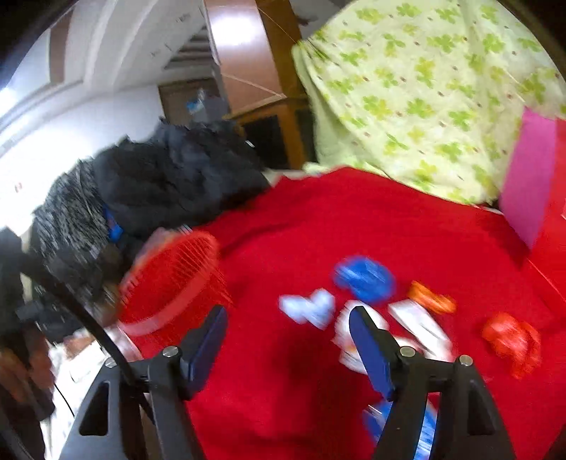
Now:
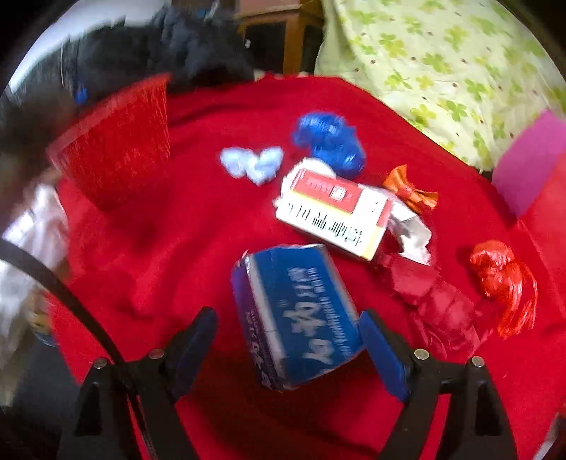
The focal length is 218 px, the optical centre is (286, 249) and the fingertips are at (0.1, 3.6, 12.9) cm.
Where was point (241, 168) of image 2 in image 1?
[301, 315]
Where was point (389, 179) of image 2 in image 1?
[412, 292]
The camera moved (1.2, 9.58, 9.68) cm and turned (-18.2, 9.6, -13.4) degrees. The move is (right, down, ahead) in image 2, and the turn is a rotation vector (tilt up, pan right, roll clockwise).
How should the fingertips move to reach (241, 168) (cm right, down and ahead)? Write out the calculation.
Same point in image 1: (301, 315)
Lens distortion: too large to triangulate
Estimated depth ≈ 26.3 cm
Right of the camera ≈ -5.9 cm
Down from the camera ≈ -10.4 cm
Offset = (right, down, depth) - fingertips = (-5.9, -10.4, 26.3) - (0.1, 3.6, 12.9) = (-6.0, -14.0, 13.4) cm
Between the fingers? no
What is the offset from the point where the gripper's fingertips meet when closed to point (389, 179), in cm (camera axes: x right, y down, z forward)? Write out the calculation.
Same point in image 1: (412, 292)
Lens distortion: too large to triangulate
Estimated depth ≈ 22.9 cm
Right of the camera ≈ 12.2 cm
Down from the camera ≈ -8.3 cm
Offset = (right, down, depth) - fingertips = (12.2, -8.3, 22.9) - (0.1, 3.6, 12.9) = (12.1, -11.9, 10.0) cm
Between the fingers? no
